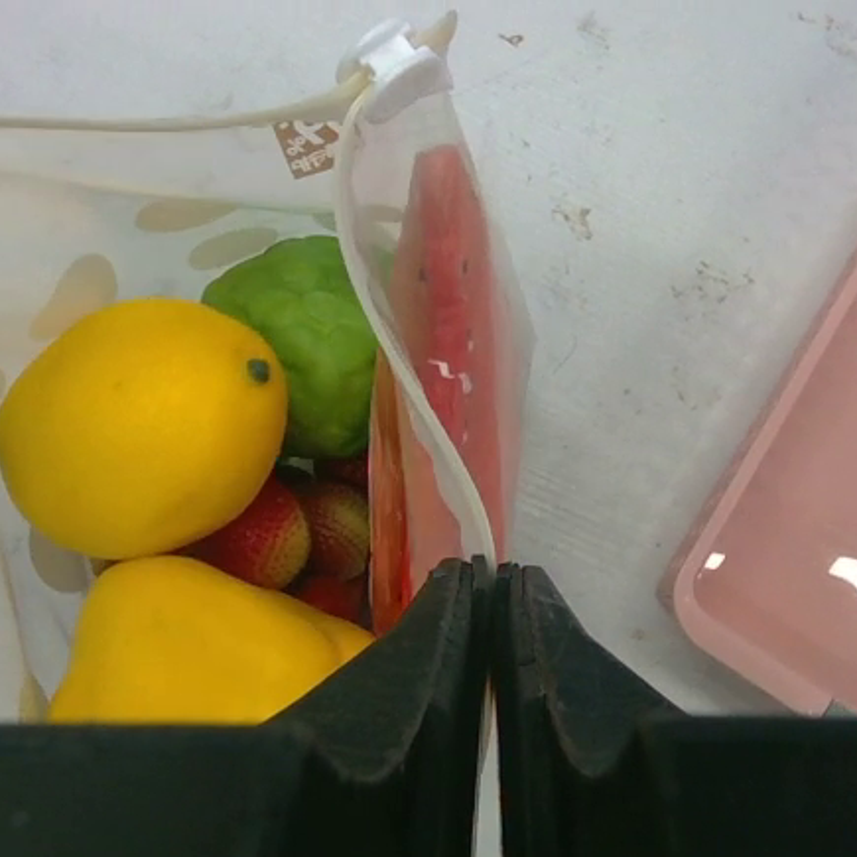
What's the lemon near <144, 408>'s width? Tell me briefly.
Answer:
74 millimetres, roughly.
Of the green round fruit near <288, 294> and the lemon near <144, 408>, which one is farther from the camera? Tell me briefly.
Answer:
That would be the green round fruit.
